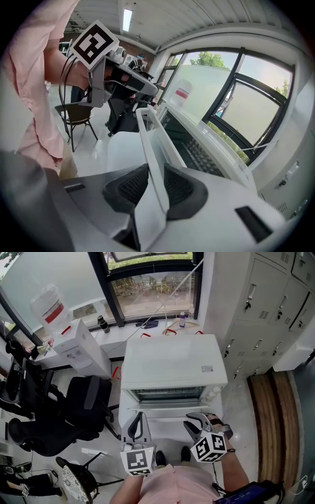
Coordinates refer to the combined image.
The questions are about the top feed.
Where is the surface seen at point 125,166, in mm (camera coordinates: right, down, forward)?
(-135, 166, 285)

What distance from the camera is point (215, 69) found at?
3.259 ft

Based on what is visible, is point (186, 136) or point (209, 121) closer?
point (186, 136)

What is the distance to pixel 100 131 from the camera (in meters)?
1.103

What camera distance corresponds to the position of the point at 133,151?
36.3 centimetres

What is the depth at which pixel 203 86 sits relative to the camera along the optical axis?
1204 mm

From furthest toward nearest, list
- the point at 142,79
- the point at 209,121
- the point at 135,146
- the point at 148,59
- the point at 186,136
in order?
the point at 148,59
the point at 209,121
the point at 186,136
the point at 135,146
the point at 142,79

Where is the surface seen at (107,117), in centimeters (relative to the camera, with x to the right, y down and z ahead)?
(-107.9, -21.8, 143.5)

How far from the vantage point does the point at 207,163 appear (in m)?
0.327

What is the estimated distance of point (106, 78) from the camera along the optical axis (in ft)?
0.361

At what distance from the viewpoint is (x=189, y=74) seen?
1.516 metres

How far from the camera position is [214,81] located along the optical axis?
1.019m

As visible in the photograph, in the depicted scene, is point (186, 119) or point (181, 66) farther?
point (181, 66)

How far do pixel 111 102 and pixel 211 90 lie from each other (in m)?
1.533

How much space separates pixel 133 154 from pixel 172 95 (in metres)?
1.062

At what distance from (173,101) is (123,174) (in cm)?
117.1

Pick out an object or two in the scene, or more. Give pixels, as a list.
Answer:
- white door handle [147,143]

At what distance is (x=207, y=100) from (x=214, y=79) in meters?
0.447
